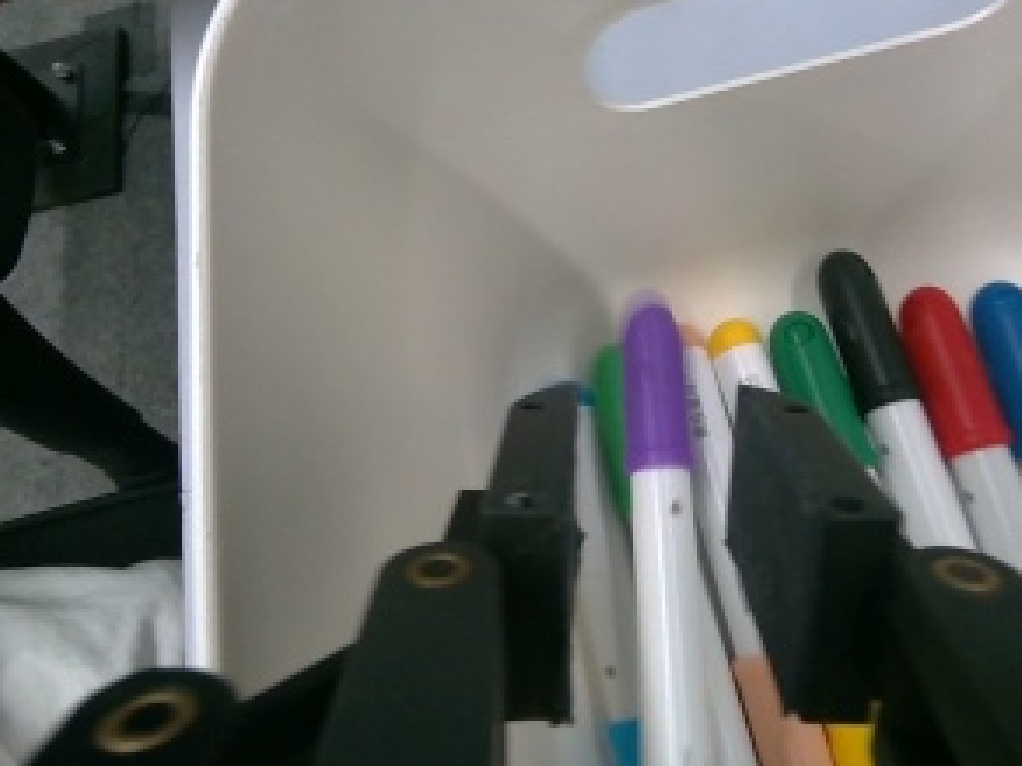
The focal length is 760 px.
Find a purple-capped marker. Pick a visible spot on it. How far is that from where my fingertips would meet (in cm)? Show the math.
Where the fingertips would meet: at (641, 436), depth ≈ 11.2 cm
Purple-capped marker: at (652, 480), depth ≈ 18.0 cm
Forward = object depth − fingertip depth = 18.0 − 11.2 = 6.8 cm
Right of the fingertips ≈ 0.8 cm
Down from the fingertips ≈ 1.4 cm
Distance = √(forward² + right² + down²) = √(6.8² + 0.8² + 1.4²) = 7.0 cm
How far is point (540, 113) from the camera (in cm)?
14.5
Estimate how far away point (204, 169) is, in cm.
8.6
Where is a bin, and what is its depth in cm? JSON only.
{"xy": [369, 323], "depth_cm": 11.9}
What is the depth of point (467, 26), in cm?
12.1
